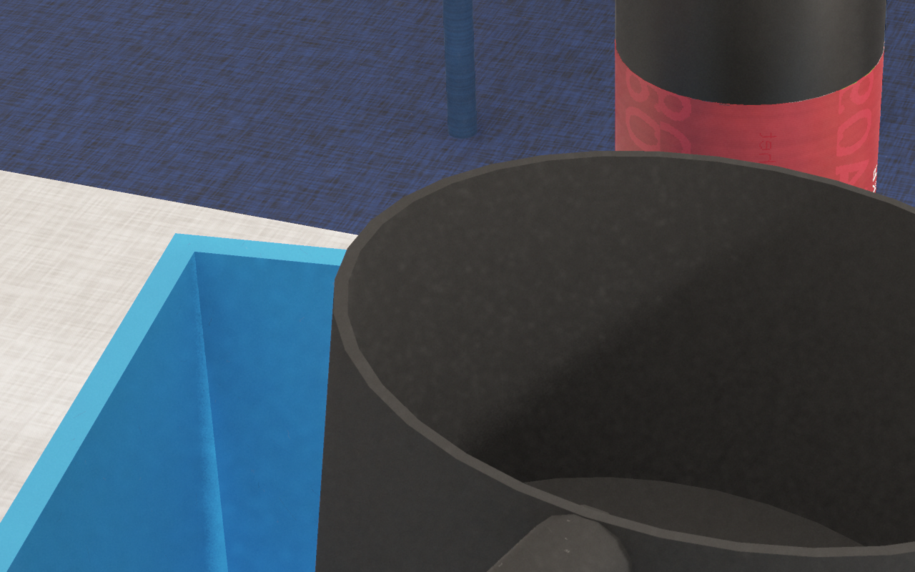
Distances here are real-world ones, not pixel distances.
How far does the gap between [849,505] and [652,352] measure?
63 millimetres

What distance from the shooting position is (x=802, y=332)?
0.660 metres

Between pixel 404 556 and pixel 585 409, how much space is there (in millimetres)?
144

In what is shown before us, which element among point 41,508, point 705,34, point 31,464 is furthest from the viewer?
point 31,464

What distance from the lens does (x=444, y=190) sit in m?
0.619

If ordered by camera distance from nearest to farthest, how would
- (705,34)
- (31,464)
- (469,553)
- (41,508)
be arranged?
(469,553) → (41,508) → (705,34) → (31,464)

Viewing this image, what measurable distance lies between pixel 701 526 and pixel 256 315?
14.4 cm

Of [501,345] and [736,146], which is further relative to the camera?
[736,146]

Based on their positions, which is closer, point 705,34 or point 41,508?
point 41,508

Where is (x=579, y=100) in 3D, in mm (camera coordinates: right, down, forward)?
(118, -179, 2579)

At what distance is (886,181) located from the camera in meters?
2.431

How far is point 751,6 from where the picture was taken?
710mm

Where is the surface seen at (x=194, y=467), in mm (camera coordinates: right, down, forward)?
(-74, 51, 749)

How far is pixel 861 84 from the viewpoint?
0.738m

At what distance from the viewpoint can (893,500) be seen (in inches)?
25.99

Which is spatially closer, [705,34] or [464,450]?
[464,450]

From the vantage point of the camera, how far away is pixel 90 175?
249.2 cm

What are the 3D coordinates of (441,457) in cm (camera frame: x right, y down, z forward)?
(-0.3, 3.4, 52.0)

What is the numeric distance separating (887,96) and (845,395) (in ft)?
6.370

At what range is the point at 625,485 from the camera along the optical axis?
0.684 m

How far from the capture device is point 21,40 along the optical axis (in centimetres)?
272.6

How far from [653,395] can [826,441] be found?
0.045m

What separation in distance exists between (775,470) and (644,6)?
0.136 meters
